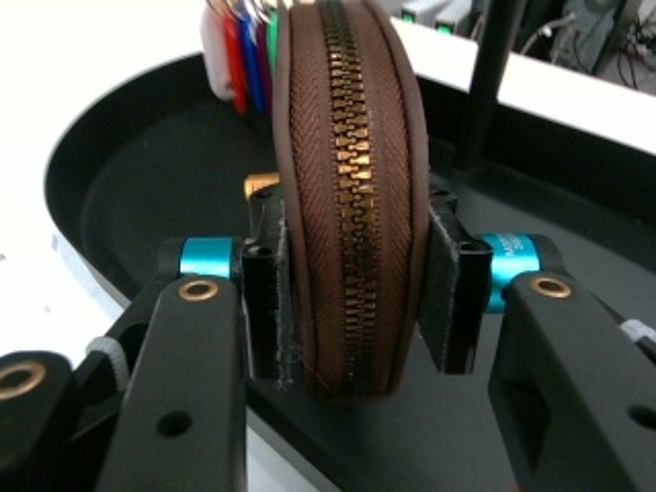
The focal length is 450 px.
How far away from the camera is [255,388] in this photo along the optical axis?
5.34 inches

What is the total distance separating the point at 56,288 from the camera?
16.9cm

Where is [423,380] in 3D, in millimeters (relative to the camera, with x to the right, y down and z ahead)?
(30, 42, 140)

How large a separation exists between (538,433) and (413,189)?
0.049 meters

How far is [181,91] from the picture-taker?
23.1 centimetres

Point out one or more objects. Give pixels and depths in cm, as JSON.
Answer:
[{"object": "black oval tray", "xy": [136, 185], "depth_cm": 20.5}, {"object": "brown round zip pouch", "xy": [351, 175], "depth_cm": 8.8}]

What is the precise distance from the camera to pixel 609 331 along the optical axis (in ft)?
0.215

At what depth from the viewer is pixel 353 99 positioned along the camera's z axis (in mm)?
88

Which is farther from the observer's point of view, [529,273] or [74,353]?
[74,353]

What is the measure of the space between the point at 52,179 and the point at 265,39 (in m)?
0.102

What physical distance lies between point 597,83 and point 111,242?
0.970 feet

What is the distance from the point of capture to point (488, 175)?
0.651 feet

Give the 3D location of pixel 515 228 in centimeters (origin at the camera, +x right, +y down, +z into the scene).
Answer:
(7.4, -0.7, 17.9)

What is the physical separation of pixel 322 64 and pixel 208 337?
0.194ft

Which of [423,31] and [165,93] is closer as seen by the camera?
[165,93]

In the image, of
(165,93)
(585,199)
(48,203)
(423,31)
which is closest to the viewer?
(48,203)

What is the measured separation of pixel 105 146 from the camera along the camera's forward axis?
0.682 feet

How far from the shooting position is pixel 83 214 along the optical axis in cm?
19.1
